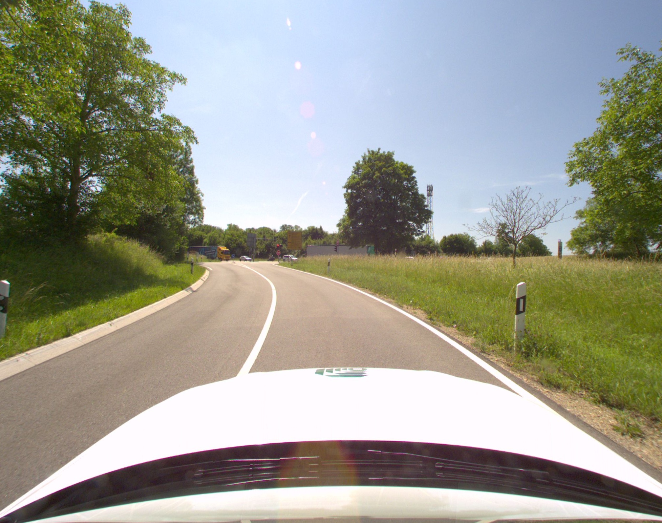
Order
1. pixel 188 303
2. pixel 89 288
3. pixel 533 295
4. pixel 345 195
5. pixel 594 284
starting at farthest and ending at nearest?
pixel 345 195, pixel 89 288, pixel 188 303, pixel 533 295, pixel 594 284

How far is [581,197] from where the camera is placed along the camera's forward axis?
15.6 m

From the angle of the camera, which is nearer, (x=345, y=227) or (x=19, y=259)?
(x=19, y=259)

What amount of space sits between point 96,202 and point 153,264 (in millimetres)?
6308

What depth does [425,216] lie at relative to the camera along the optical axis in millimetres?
41429

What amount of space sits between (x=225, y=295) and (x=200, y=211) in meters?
38.6

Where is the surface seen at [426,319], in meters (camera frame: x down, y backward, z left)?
(1.22, -6.85, -2.04)

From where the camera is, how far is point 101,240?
19.1 m

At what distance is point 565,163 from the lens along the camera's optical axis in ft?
44.8

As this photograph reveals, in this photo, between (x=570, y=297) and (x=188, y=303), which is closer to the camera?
(x=570, y=297)

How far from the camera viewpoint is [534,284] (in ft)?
26.6

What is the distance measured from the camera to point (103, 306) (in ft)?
25.8

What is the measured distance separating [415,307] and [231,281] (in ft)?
35.3

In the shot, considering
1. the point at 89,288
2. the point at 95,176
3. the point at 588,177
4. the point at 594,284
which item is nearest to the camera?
the point at 594,284

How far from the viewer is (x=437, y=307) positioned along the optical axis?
7853 mm

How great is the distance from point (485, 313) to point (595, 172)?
10230mm

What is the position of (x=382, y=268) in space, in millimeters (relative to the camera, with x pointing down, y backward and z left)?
(383, -19113, -3126)

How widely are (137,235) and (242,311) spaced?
24.4m

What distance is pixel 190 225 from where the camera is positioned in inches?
1769

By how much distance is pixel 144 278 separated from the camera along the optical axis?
16442mm

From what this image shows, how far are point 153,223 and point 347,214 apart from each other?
21141mm

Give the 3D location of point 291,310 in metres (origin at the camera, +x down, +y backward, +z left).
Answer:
(1.24, -8.26, 1.00)

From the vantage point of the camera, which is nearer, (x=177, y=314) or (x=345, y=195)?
(x=177, y=314)
